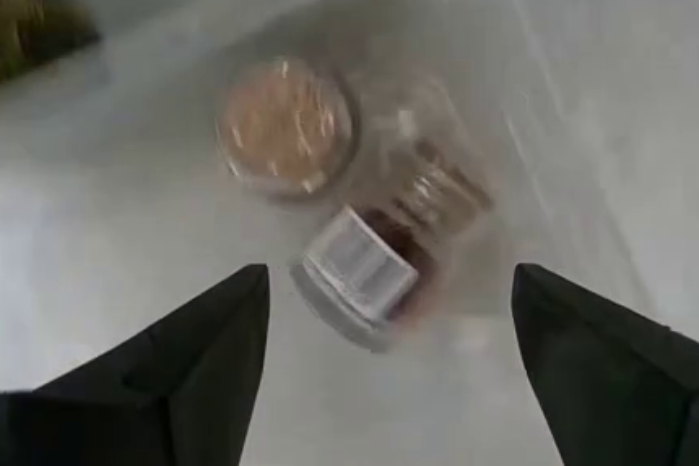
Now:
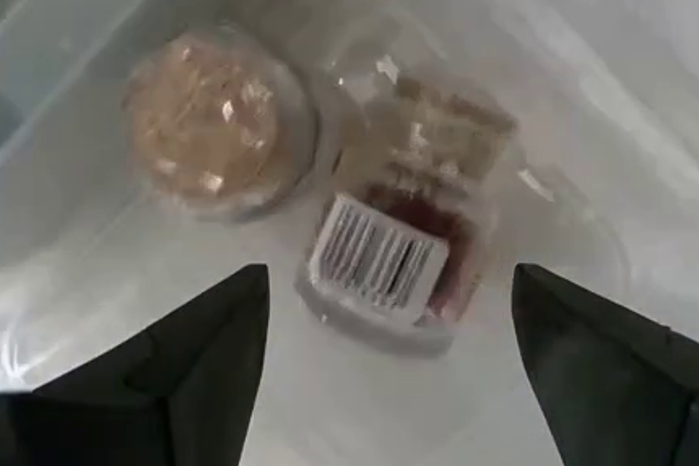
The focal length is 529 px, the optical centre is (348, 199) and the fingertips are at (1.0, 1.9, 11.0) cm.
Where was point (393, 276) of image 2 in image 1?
[368, 280]
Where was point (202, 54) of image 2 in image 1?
[297, 74]
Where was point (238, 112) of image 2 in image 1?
[303, 123]
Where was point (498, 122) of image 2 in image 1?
[481, 197]
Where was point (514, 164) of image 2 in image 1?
[483, 231]
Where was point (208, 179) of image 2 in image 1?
[270, 163]
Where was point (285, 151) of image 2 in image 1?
[329, 164]
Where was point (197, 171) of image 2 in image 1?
[263, 154]
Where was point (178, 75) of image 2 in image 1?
[273, 83]
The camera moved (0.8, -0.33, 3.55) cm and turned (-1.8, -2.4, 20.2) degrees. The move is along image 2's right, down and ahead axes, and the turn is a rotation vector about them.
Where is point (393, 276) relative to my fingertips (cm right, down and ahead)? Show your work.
Same point in image 1: (368, 280)
Lens distortion: small
Corrected for the turn = (368, 280) rotated by (1.8, 2.4, -20.2) degrees = (414, 248)
Parallax in y = 248 - 276 = -28 px
Pixels from centre = 248 - 199 = 49 px
Depth = (focal length * move down - pixels from centre * move ahead) / parallax = (529 * (-0.33) - 49 * 3.55) / (-28) = (-174.57 - 173.95) / (-28) = -348.52 / (-28) = 12.4 cm
Right of the camera = (x - centre x) * depth / focal length = (393 - 348) * 12.4 / 529 = 1.1 cm
Down from the camera = (y - centre y) * depth / focal length = (276 - 199) * 12.4 / 529 = 1.8 cm
Offset = (right, down, depth) - fingertips = (1.1, 1.8, 12.4) - (1.0, 1.9, 11.0) = (0.1, -0.1, 1.4) cm
Would the fingertips close on that exact spot? maybe
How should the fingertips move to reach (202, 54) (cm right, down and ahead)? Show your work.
Same point in image 1: (297, 74)
Lens distortion: small
Corrected for the turn = (297, 74) rotated by (1.8, 2.4, -20.2) degrees = (276, 79)
Parallax in x = 276 - 202 = 74 px
Pixels from centre = 276 - 348 = -72 px
Depth = (focal length * move right - pixels from centre * move ahead) / parallax = (529 * 0.8 - (-72) * 3.55) / 74 = (423.2 - (-255.6)) / 74 = 678.8 / 74 = 9.2 cm
Right of the camera = (x - centre x) * depth / focal length = (202 - 348) * 9.2 / 529 = -2.5 cm
Down from the camera = (y - centre y) * depth / focal length = (54 - 199) * 9.2 / 529 = -2.5 cm
Offset = (right, down, depth) - fingertips = (-2.5, -2.5, 9.2) - (1.0, 1.9, 11.0) = (-3.5, -4.4, -1.8) cm
Would the fingertips close on that exact spot? no
